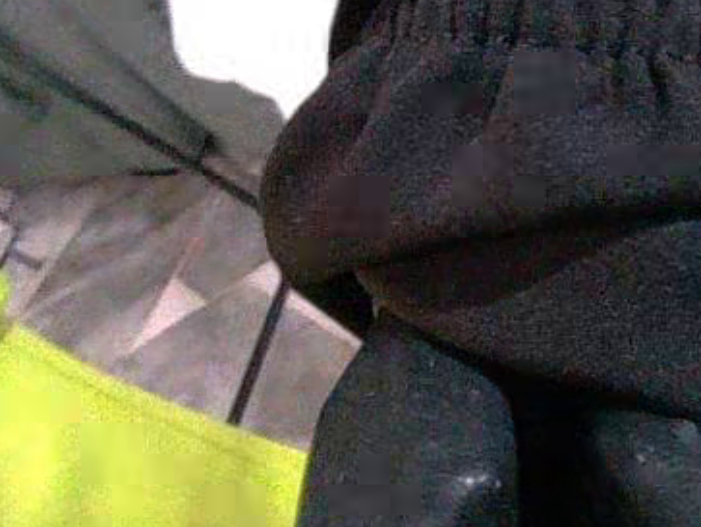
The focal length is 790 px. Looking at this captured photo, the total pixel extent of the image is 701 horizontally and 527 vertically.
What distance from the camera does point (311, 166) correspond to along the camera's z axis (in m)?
0.089

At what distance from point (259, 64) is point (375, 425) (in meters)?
0.517

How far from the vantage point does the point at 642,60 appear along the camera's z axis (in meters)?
0.069

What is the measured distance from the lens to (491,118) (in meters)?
0.069

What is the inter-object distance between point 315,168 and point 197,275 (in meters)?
1.160

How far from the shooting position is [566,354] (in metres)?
0.063

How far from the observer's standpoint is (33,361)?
19.21 inches

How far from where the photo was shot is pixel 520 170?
6.6 centimetres

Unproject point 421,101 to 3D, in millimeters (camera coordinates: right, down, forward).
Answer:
(7, -16, 74)

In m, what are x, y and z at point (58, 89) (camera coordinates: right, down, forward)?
(-0.335, -0.203, 0.939)

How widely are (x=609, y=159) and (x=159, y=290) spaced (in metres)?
1.227

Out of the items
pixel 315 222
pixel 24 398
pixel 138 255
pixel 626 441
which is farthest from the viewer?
pixel 138 255

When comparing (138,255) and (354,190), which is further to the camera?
(138,255)

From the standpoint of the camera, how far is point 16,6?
0.995m

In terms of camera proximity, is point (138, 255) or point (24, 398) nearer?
point (24, 398)

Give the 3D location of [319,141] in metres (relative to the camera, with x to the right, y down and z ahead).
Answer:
(-0.003, -0.014, 0.089)

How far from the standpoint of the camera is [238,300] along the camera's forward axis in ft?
3.811

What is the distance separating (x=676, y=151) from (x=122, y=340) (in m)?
1.233

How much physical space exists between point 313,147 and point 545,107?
0.031m

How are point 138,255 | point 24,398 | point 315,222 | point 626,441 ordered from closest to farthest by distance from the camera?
point 626,441, point 315,222, point 24,398, point 138,255

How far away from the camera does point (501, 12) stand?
7.3cm

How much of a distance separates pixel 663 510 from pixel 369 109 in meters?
0.048

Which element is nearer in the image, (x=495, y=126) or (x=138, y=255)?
(x=495, y=126)
